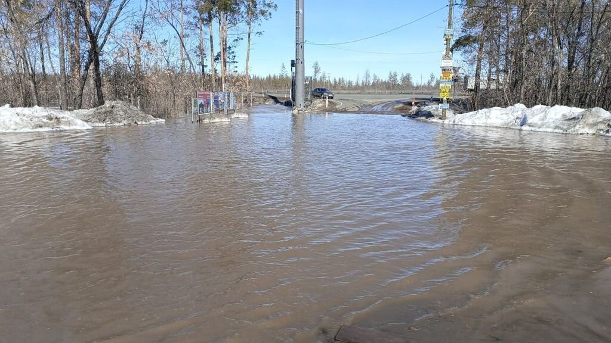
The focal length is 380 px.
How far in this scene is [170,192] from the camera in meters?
6.73

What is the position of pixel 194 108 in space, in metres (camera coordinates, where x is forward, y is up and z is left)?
(22.61, 3.80, 6.66)

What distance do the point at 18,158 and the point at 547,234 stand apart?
12.2 m

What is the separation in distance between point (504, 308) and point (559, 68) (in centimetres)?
2381

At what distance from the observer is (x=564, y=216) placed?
18.0ft

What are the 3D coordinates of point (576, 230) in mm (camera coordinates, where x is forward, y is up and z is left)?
(4930, -775, -3540)

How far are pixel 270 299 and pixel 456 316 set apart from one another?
1.55 meters

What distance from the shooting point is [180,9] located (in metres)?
33.5

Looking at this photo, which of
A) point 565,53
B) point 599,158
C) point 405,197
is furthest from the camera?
point 565,53

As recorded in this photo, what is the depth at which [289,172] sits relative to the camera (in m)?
8.51

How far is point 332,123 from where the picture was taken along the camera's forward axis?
23734 millimetres

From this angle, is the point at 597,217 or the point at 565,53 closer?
the point at 597,217

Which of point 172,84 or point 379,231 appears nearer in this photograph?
point 379,231

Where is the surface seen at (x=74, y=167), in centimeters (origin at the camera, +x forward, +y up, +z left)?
(912, 11, 559)

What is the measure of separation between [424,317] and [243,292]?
158 centimetres

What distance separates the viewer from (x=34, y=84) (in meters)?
22.5

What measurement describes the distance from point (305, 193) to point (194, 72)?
31003mm

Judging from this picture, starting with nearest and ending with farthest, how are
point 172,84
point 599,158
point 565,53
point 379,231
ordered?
point 379,231 < point 599,158 < point 565,53 < point 172,84

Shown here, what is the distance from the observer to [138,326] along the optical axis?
295 cm

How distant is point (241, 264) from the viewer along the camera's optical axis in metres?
4.00

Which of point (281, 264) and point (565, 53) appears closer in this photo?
point (281, 264)

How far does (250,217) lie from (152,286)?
2.12m

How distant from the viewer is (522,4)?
24188 mm
